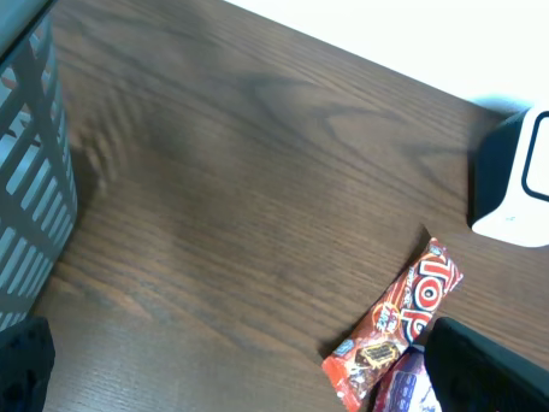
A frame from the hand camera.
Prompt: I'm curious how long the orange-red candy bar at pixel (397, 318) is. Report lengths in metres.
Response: Probably 0.163 metres.

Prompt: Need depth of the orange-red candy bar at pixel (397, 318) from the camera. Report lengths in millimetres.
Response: Roughly 347 millimetres from the viewpoint.

